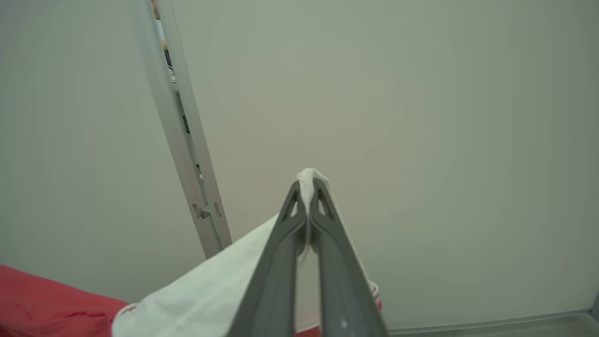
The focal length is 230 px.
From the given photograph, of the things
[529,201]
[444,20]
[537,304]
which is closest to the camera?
[444,20]

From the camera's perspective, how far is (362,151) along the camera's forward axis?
0.466 m

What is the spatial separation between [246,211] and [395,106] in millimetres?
379

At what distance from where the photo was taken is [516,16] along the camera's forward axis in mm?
388

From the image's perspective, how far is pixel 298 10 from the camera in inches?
15.97

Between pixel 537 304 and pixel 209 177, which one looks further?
pixel 537 304

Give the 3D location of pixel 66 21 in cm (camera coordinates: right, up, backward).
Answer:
(-46.3, 29.0, -42.9)

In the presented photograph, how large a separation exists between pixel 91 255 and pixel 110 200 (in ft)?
0.613

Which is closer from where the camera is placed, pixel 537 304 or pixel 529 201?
pixel 529 201

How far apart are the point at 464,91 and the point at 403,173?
0.625ft

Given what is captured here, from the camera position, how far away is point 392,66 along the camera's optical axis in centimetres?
42.1

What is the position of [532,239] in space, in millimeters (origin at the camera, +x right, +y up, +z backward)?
(543, -168, -511)

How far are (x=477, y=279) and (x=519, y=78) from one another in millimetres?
459

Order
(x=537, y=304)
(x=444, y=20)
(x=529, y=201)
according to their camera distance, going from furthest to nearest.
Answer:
(x=537, y=304) → (x=529, y=201) → (x=444, y=20)

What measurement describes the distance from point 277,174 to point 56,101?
0.499m

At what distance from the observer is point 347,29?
409 mm

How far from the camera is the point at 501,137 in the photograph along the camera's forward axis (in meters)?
0.448

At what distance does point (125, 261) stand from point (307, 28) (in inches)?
27.21

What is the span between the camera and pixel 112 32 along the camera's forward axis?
1.414ft

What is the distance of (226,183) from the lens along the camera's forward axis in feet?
1.642

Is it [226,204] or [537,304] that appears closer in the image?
[226,204]

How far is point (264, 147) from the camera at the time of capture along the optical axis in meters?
0.473

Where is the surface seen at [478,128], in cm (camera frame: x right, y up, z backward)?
(35.3, 7.6, -44.4)
